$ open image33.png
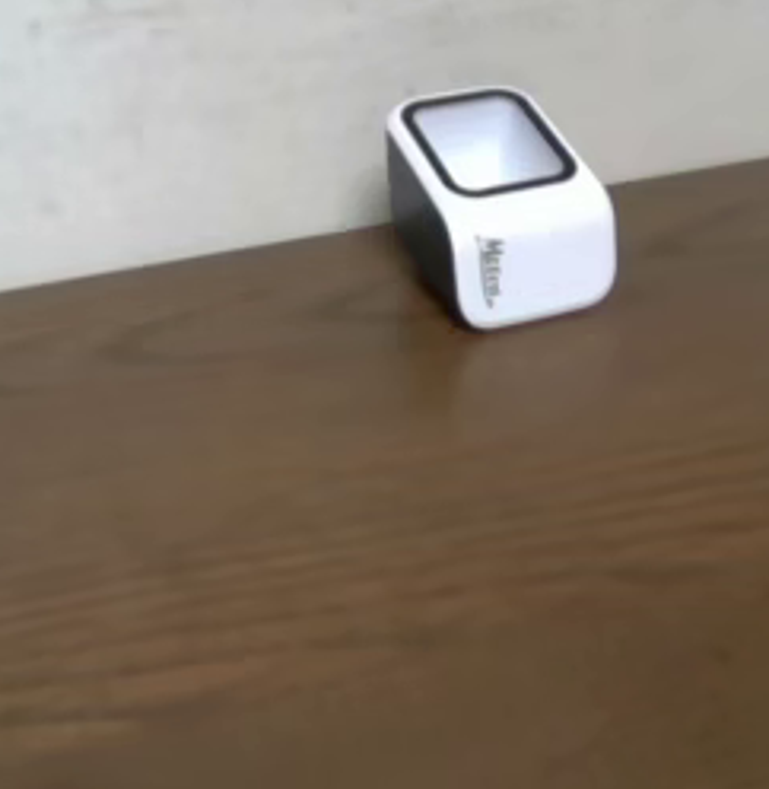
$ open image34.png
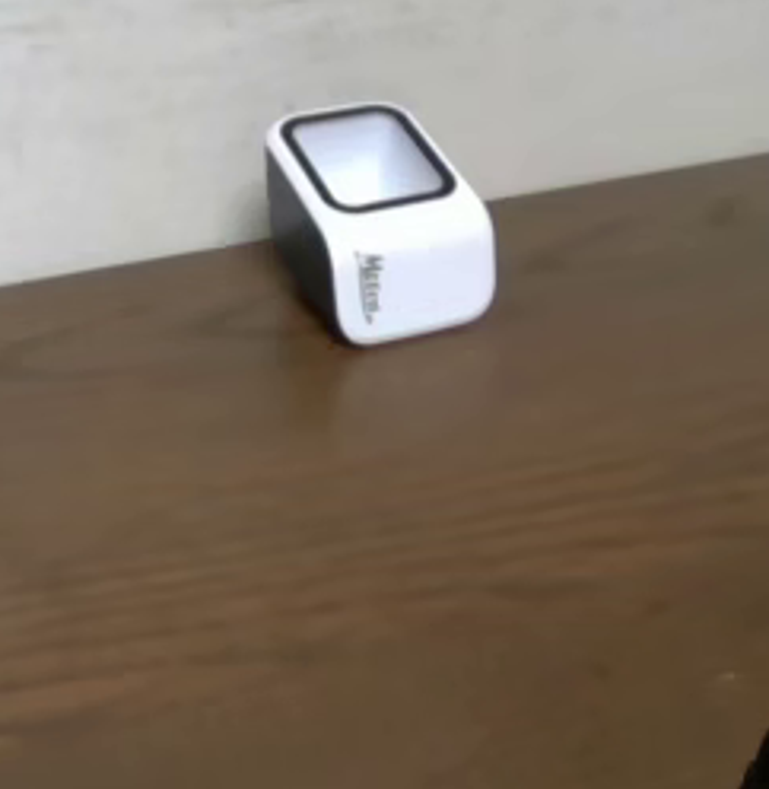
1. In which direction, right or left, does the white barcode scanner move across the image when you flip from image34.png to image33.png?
right
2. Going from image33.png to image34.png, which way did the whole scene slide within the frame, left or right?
left
